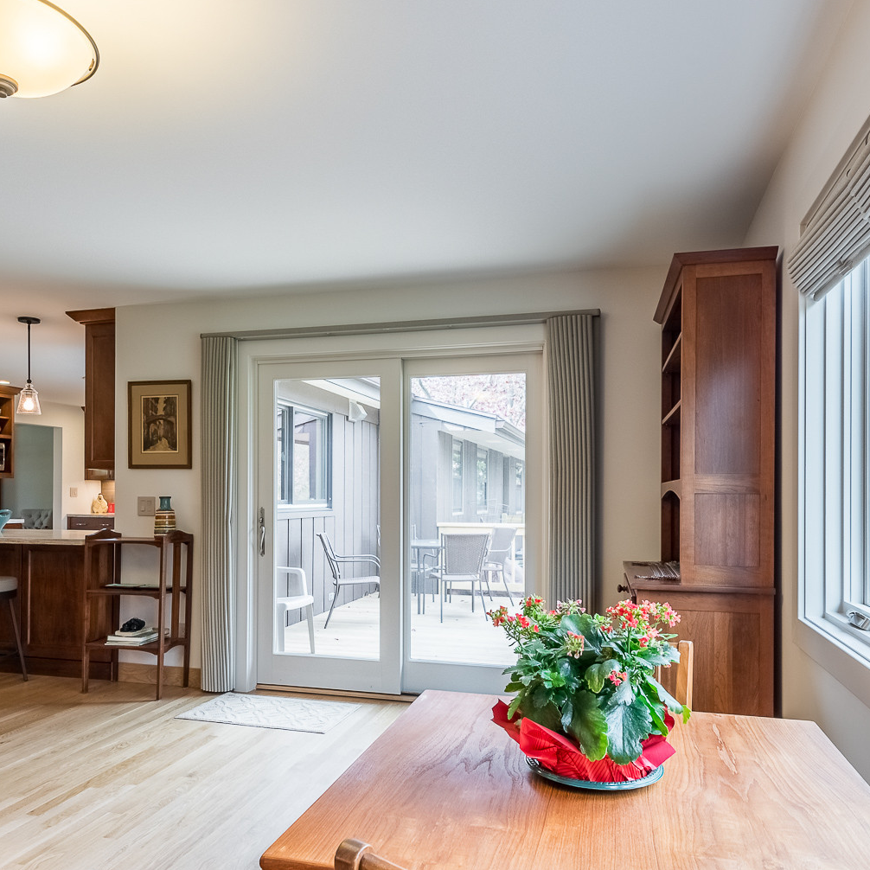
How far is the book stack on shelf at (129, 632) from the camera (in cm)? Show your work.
Opposite edges: (106, 637), (158, 637)
Real size ≈ 32.0 cm
Apparent size = 158 − 106 = 52 px
Focal length ≈ 770 px
Depth = focal length × real size ÷ apparent size = 770 × 32.0 ÷ 52 = 473.8 cm
